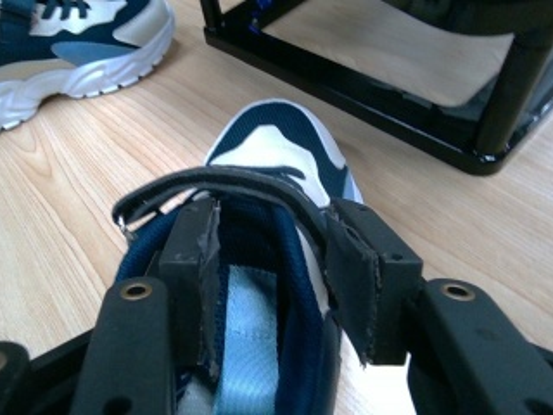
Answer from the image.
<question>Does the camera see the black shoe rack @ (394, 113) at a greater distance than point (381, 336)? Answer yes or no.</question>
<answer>Yes.</answer>
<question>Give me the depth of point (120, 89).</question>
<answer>0.321 metres from the camera.</answer>
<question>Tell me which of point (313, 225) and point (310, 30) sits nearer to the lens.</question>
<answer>point (313, 225)</answer>
